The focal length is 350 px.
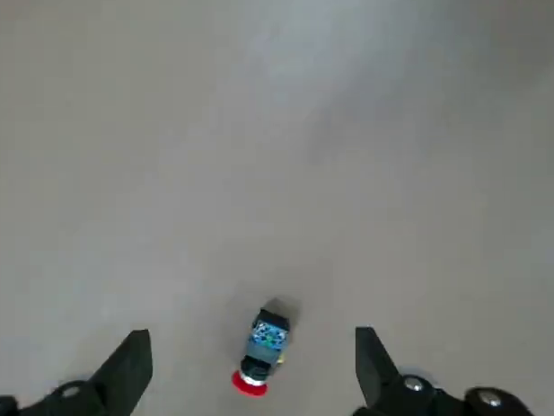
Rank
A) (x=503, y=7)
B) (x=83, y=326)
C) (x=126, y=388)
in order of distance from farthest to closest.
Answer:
(x=83, y=326) > (x=503, y=7) > (x=126, y=388)

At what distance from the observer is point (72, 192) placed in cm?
35.2

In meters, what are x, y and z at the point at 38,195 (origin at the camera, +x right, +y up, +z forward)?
(-0.245, 0.013, 0.353)

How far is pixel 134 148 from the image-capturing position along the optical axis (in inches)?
13.57

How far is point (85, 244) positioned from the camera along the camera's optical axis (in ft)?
1.178

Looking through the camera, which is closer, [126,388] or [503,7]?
[126,388]

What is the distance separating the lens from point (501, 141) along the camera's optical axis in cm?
33.9

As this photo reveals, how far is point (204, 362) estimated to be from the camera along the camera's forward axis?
37.6cm

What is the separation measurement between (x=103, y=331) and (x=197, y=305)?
0.358 ft

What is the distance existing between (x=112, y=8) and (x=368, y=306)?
0.388 meters

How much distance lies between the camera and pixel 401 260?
14.08 inches

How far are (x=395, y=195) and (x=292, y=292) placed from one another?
14.5 cm

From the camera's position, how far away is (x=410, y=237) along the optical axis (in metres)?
0.354

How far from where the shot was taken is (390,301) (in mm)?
364

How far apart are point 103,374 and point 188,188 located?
0.255 m

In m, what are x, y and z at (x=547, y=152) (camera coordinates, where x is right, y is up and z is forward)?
(0.265, 0.055, 0.340)

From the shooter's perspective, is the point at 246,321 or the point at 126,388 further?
the point at 246,321

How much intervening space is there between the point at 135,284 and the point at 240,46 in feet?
0.863

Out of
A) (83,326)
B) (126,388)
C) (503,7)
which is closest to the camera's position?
(126,388)

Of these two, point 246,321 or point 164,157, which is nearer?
point 164,157

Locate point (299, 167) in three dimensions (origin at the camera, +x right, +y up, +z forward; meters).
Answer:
(0.022, 0.040, 0.346)

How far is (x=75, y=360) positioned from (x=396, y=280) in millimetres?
358

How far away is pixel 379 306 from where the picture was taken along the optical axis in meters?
0.365
